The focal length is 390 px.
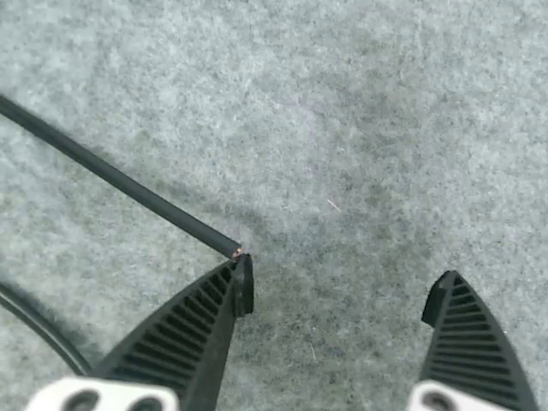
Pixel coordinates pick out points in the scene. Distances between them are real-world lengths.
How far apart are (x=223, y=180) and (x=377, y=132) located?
0.069m

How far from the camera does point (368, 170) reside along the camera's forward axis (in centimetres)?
16.2

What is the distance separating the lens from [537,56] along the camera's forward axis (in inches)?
7.46

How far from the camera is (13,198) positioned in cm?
13.5

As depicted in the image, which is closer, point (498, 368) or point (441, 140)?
point (498, 368)

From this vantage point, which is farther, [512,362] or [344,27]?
[344,27]

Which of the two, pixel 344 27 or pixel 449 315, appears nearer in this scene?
pixel 449 315

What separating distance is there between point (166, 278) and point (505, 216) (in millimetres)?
147

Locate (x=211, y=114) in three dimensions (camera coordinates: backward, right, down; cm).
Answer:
(-15.2, -2.3, -3.4)

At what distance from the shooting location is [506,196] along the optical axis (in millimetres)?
174

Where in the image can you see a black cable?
(121, 180)

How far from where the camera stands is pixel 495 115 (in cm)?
18.0

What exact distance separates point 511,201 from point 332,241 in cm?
8.7

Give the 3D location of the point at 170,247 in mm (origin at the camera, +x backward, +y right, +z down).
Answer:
(-142, -36, 17)

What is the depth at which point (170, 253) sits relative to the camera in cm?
14.2

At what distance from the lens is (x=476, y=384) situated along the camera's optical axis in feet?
0.252

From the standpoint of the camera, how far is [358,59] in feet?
0.553

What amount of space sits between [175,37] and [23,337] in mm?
121
